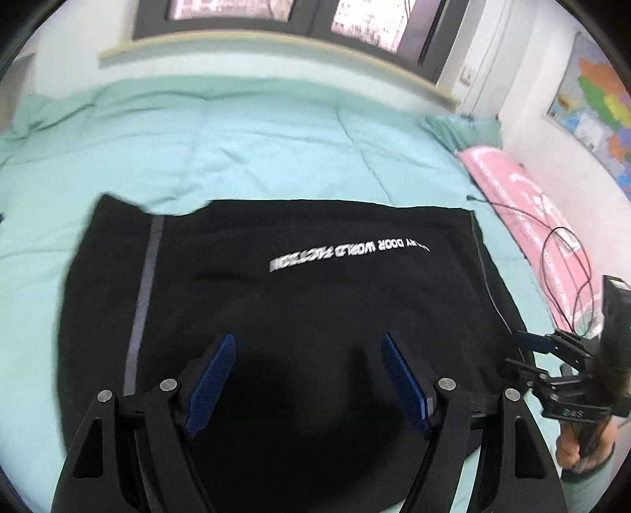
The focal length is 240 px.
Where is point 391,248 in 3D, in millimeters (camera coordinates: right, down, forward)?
(71, -20, 208)

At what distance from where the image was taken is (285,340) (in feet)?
0.459

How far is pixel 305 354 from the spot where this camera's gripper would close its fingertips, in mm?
16

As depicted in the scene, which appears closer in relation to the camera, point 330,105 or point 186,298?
point 186,298

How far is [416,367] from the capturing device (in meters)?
0.081

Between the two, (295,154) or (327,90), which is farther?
(327,90)

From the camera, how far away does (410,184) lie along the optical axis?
48.5cm

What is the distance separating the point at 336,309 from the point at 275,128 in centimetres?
46.6

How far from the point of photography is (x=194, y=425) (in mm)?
58

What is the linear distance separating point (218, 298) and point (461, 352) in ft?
0.629

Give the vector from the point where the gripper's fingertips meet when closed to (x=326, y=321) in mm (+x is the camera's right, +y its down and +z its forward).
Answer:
(10, -2, 22)

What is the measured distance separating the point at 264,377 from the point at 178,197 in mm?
270

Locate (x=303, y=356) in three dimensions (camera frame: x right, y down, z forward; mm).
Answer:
(-4, 50, 136)

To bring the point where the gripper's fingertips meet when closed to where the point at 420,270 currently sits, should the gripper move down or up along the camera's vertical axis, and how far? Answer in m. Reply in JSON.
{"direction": "up", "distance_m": 0.034}

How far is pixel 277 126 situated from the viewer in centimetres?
47.7

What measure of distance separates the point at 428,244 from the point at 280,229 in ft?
0.488

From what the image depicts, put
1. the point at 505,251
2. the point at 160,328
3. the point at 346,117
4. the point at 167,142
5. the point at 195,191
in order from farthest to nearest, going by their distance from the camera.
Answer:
the point at 346,117
the point at 505,251
the point at 167,142
the point at 195,191
the point at 160,328

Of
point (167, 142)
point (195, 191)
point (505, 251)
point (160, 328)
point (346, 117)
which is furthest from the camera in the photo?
point (346, 117)

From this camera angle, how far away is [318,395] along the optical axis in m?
0.123

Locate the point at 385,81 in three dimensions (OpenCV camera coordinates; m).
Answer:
(0.269, -0.676, 0.655)

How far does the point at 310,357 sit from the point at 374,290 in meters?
0.072

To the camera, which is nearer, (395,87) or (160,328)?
(160,328)

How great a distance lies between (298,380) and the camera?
0.416ft

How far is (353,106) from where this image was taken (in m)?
0.637

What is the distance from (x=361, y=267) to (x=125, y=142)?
1.619 feet

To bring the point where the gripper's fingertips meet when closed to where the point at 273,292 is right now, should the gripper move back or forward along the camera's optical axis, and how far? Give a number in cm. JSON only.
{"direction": "forward", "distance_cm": 3.2}

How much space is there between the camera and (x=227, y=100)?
1.649 feet
